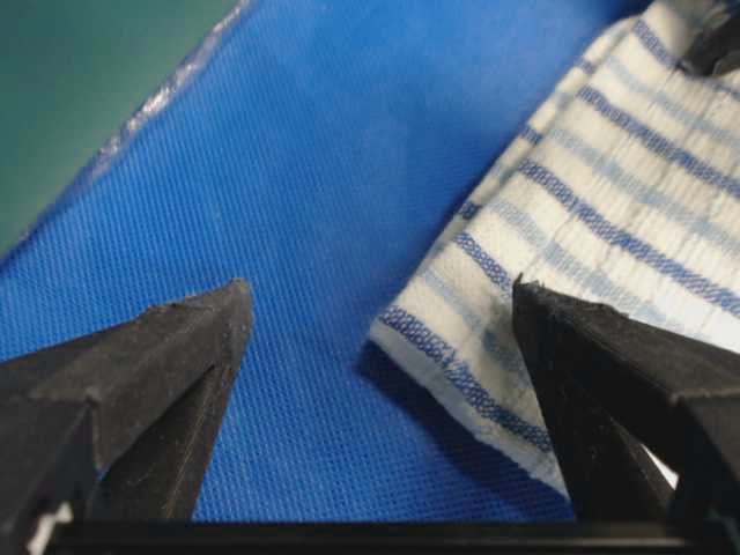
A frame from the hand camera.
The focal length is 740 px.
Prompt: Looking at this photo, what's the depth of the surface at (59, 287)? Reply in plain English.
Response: In camera coordinates, the surface at (59, 287) has a depth of 160 millimeters.

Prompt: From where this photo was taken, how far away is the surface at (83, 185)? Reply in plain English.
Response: The surface at (83, 185) sits 167 millimeters from the camera.

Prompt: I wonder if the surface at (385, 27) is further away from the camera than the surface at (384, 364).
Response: Yes.

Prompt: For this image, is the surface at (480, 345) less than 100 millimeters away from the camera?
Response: No.

